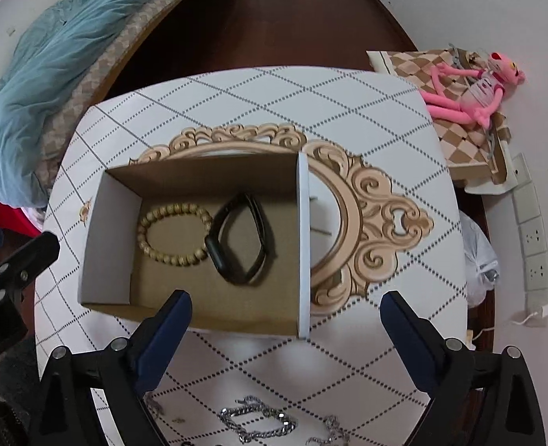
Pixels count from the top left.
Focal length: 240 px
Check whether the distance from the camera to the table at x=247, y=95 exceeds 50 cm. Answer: No
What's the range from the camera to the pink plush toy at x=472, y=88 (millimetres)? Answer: 411 mm
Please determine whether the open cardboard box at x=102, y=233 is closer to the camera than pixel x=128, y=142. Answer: Yes
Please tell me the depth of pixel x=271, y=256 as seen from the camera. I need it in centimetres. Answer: 20.9 cm
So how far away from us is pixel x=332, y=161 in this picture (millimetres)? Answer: 234 mm
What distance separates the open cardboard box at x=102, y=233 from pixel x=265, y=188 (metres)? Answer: 0.154 m
